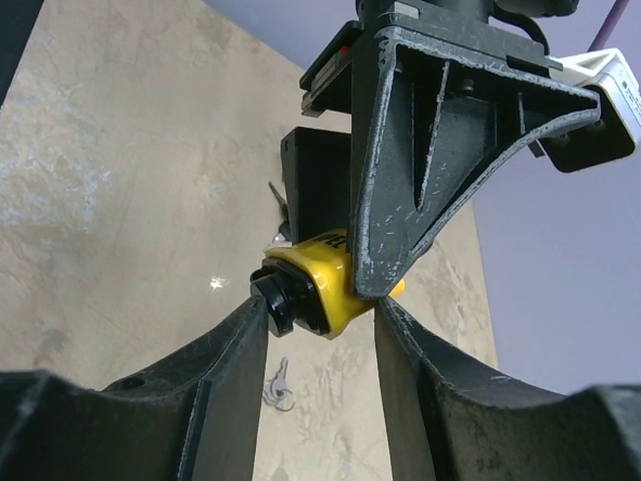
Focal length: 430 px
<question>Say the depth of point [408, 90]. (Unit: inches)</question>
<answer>That's 5.7 inches.</answer>
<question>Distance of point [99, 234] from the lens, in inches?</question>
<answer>That's 13.0 inches.</answer>
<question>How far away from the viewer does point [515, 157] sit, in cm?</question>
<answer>It's roughly 77.8 centimeters from the lens.</answer>
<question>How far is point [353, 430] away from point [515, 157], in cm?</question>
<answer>About 58.7 centimeters.</answer>
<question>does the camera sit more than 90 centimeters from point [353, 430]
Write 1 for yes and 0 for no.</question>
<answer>0</answer>
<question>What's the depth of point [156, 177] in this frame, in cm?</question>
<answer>38.1 centimeters, roughly.</answer>
